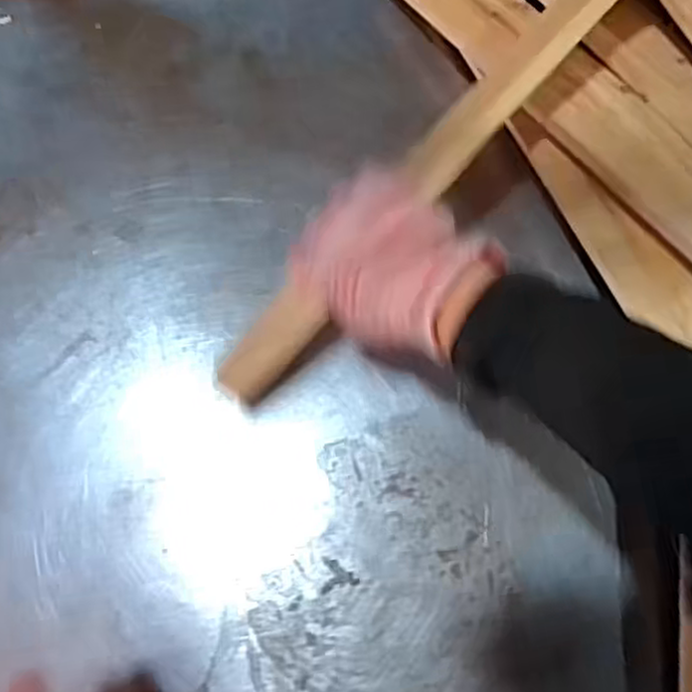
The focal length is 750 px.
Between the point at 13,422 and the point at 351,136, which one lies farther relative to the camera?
the point at 351,136

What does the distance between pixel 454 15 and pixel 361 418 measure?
1.040 ft

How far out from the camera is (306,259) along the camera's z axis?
47.1 cm

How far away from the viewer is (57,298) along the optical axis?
1.833 feet

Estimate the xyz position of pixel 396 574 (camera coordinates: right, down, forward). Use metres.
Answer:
(0.034, 0.153, 0.504)

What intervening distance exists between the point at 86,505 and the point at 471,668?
11.08 inches

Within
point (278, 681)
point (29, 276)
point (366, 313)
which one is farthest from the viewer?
point (29, 276)

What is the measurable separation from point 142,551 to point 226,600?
67 mm

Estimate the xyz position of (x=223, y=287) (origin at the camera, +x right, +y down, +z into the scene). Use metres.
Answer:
(-0.091, -0.043, 0.562)

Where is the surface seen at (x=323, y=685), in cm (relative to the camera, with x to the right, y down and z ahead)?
(-1.4, 21.9, 48.6)

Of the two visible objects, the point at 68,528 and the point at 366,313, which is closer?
the point at 366,313

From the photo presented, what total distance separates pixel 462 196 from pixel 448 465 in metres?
0.20

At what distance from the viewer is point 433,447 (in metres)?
0.53

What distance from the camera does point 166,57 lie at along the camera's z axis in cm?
60.3

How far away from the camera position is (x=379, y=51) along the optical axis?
61.5 cm

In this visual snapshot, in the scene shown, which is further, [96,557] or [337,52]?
[337,52]

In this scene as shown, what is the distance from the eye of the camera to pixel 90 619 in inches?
19.71

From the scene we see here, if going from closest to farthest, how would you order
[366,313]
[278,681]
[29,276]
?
[366,313]
[278,681]
[29,276]

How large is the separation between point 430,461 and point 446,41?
0.33 metres

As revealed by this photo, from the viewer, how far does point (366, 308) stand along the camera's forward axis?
43.8 centimetres

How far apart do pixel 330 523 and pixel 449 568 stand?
0.09 meters

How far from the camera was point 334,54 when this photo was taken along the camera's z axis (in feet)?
2.00

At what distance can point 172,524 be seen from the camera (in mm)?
515
